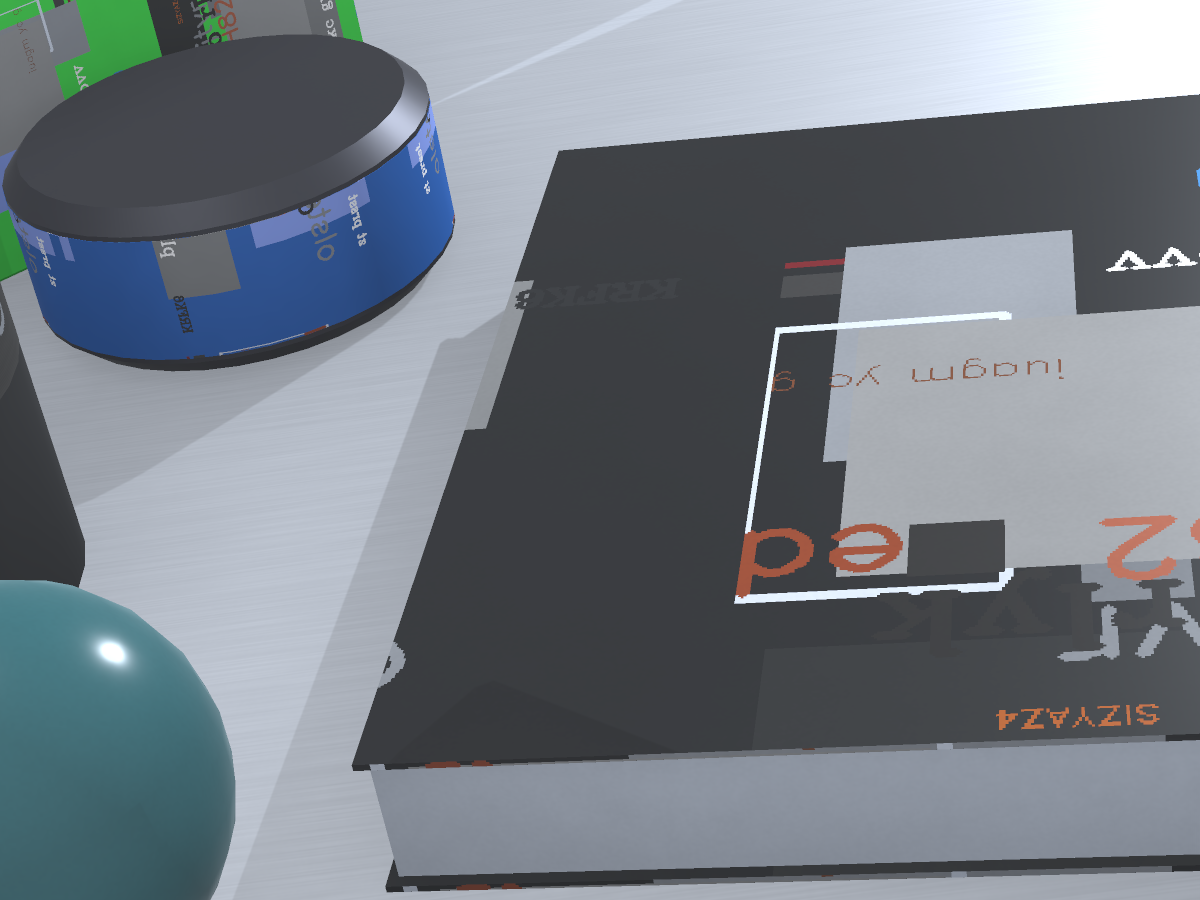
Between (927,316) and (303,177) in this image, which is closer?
(927,316)

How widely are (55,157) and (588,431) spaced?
14.9 centimetres

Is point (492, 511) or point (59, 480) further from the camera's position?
point (59, 480)

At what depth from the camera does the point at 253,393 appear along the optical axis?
0.453 m

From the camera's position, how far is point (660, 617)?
335 millimetres

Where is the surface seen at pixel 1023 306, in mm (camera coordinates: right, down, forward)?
(68, -23, 390)

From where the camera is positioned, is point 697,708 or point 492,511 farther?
point 492,511

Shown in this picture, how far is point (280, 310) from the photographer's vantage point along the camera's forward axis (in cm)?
45.5

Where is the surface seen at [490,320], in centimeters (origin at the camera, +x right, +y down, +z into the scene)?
(-2.1, -2.4, 46.3)

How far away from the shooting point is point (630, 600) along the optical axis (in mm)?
340

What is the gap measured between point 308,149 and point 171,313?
40 mm

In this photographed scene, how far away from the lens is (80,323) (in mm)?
465

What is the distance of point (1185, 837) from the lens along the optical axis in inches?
12.16

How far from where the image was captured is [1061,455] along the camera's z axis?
1.157 ft

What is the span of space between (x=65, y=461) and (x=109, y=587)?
4.6 centimetres

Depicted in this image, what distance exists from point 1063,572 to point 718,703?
51 millimetres

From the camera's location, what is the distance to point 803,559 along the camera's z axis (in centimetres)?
34.1
